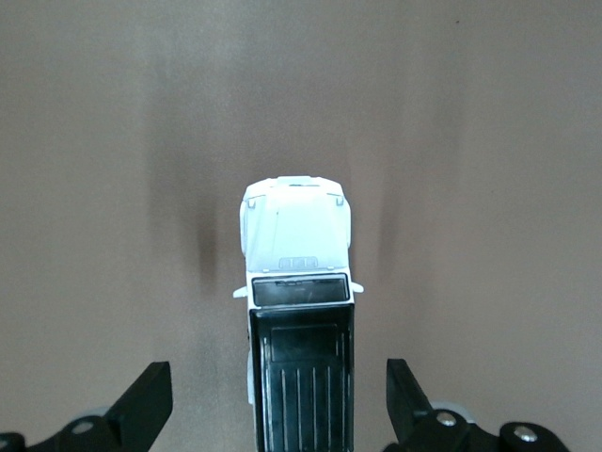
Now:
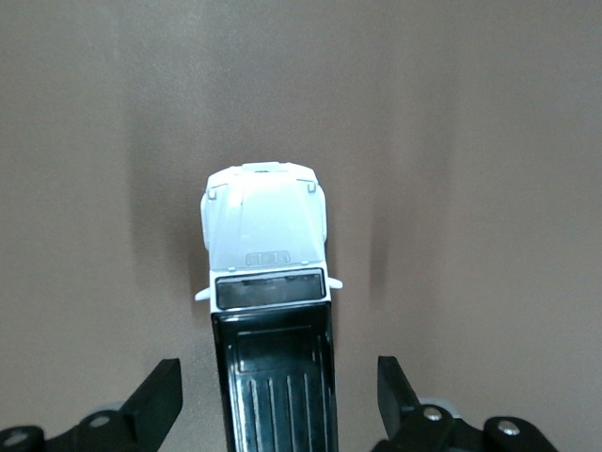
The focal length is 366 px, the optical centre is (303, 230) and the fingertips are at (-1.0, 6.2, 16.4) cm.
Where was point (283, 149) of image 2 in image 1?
[299, 147]
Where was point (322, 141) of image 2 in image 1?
[336, 140]
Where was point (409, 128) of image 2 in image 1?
[418, 131]
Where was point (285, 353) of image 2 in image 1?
[312, 347]
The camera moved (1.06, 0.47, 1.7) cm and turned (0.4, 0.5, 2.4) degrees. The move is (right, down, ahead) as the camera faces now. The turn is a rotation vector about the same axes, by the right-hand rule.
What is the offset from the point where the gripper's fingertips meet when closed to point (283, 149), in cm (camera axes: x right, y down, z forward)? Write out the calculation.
Same point in image 1: (299, 147)
Lens distortion: small
Corrected for the turn = (299, 147) rotated by (-0.4, -0.5, -2.4) degrees = (292, 150)
Parallax in x = 292 − 283 = 9 px, too small to triangulate
Depth by eye ≈ 17.0 cm
Right of the camera = (x − centre x) × depth / focal length = (283 − 303) × 17.0 / 366 = -0.9 cm
Down from the camera = (y − centre y) × depth / focal length = (149 − 230) × 17.0 / 366 = -3.8 cm
From the fingertips = (right, down, depth) − fingertips = (-0.9, -3.8, 17.0) − (-1.0, 6.2, 16.4) = (0.1, -10.0, 0.6) cm
If I closed now, would that point be between the fingertips? no
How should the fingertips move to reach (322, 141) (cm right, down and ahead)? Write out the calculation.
Same point in image 1: (336, 140)
Lens distortion: small
Corrected for the turn = (336, 140) rotated by (-0.4, -0.5, -2.4) degrees = (329, 142)
Parallax in x = 329 − 322 = 7 px, too small to triangulate
Depth by eye ≈ 17.1 cm
Right of the camera = (x − centre x) × depth / focal length = (322 − 303) × 17.1 / 366 = 0.9 cm
Down from the camera = (y − centre y) × depth / focal length = (141 − 230) × 17.1 / 366 = -4.2 cm
From the fingertips = (right, down, depth) − fingertips = (0.9, -4.2, 17.1) − (-1.0, 6.2, 16.4) = (1.9, -10.4, 0.7) cm
If I closed now, would that point be between the fingertips? no
